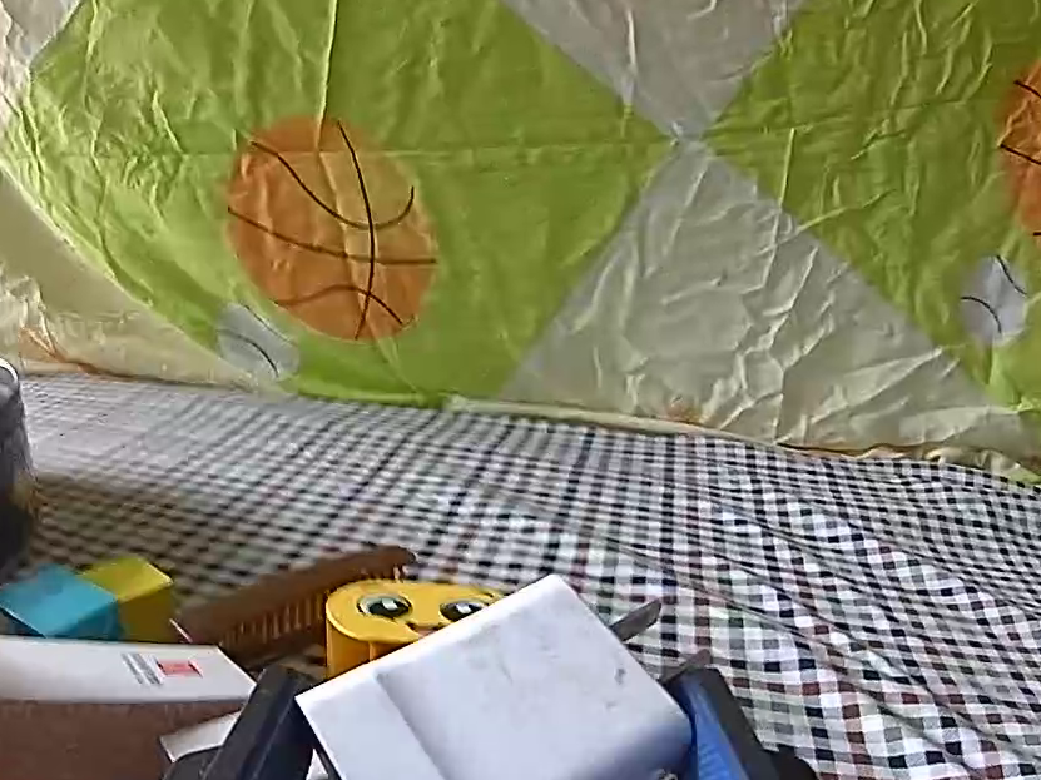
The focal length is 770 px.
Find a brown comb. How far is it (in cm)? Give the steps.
Location: (303, 605)
Edge pixels: (287, 567), (315, 646)
Span in the image = √((315 − 287)² + (646 − 567)²) = 84 px
Real span ≈ 3.0 cm
Depth = focal length × real span ÷ span in the image = 770 × 3.0 ÷ 84 = 27.5 cm
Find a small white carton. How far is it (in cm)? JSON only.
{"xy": [103, 705], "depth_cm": 16.3}
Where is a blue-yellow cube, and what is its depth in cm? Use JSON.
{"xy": [84, 599], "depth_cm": 22.3}
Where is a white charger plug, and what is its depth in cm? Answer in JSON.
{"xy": [497, 736], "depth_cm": 10.1}
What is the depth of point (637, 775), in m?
0.100
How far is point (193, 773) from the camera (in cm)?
8.8
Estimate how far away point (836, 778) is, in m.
0.214
